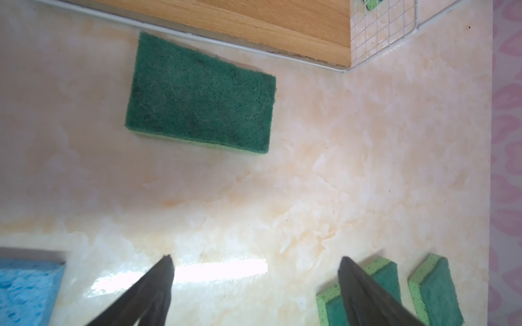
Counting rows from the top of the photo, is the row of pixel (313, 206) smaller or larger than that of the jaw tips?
Smaller.
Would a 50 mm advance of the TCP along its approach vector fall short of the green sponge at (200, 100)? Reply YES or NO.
YES.
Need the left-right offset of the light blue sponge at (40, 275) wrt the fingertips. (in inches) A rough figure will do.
6 in to the left.
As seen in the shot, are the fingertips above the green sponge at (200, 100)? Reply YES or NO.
NO.
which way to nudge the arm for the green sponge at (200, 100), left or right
Left.
